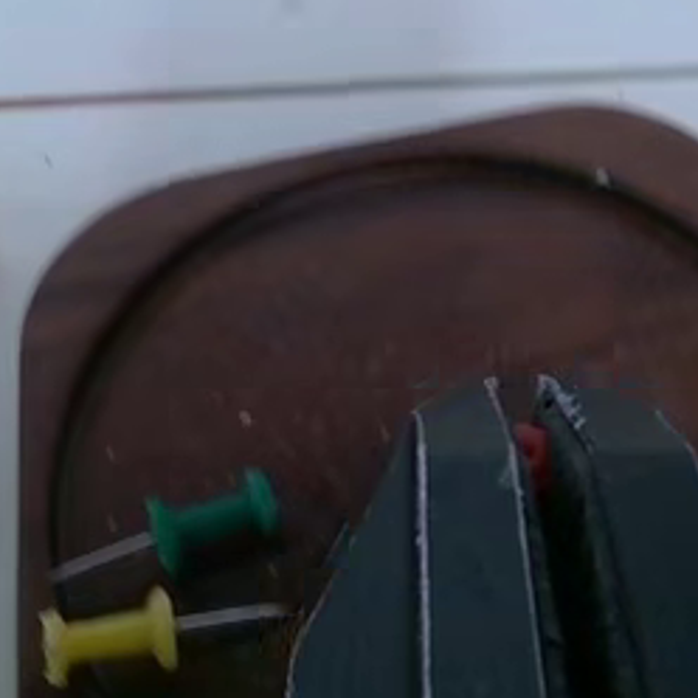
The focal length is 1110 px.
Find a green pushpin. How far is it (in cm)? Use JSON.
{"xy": [209, 522], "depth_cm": 12.1}
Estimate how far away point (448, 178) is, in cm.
15.0
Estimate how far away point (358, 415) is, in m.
0.13
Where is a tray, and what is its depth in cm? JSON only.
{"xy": [291, 274], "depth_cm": 14.3}
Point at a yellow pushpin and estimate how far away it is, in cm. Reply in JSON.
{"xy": [113, 643], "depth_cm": 11.1}
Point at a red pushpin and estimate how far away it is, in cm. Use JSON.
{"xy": [533, 446], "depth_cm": 8.5}
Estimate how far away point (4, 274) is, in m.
0.15
